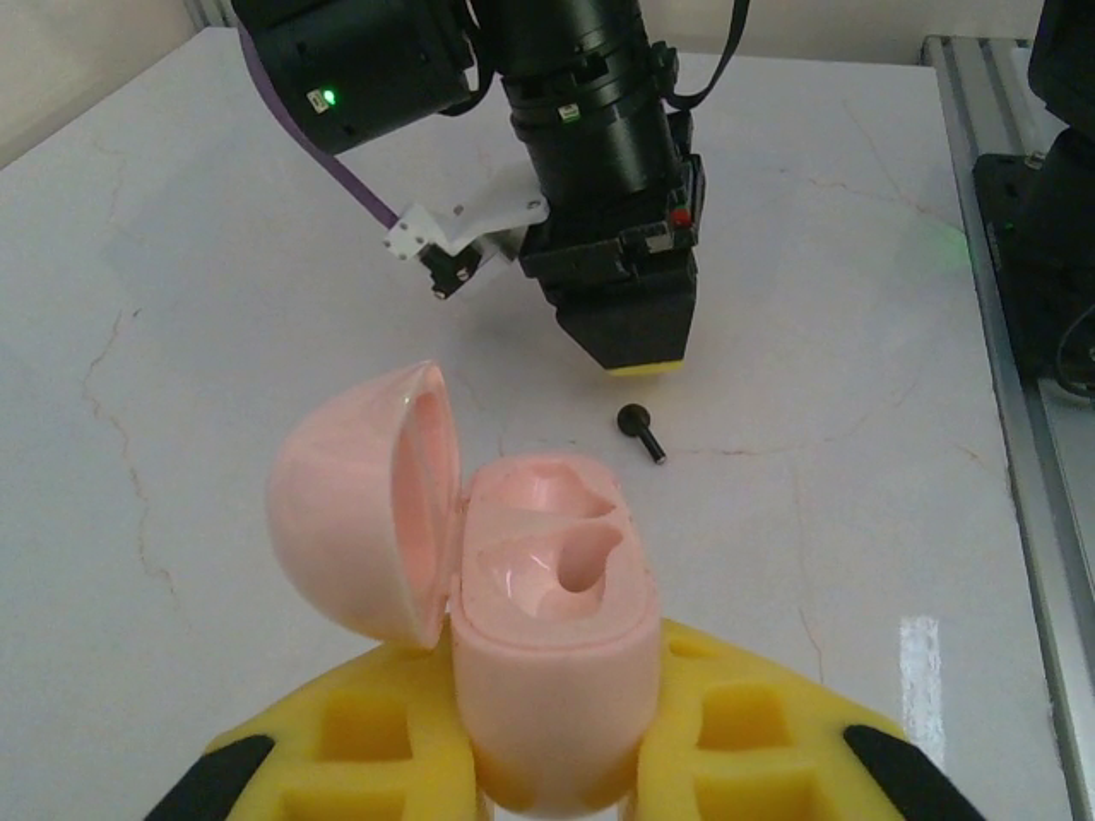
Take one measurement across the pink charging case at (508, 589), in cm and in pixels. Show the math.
True span ~ 4.7 cm
Endpoints: (334, 400), (643, 735)
Span in pixels = sqrt((643 - 334)**2 + (735 - 400)**2) = 456 px
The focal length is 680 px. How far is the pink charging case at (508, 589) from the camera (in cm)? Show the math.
Distance = focal length * true span / span in pixels = 680 * 4.7 / 456 = 7.0 cm
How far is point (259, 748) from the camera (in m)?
0.062
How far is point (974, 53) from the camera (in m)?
0.556
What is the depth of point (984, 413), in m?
0.320
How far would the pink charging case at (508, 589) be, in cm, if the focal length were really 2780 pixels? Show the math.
Distance = focal length * true span / span in pixels = 2780 * 4.7 / 456 = 28.7 cm
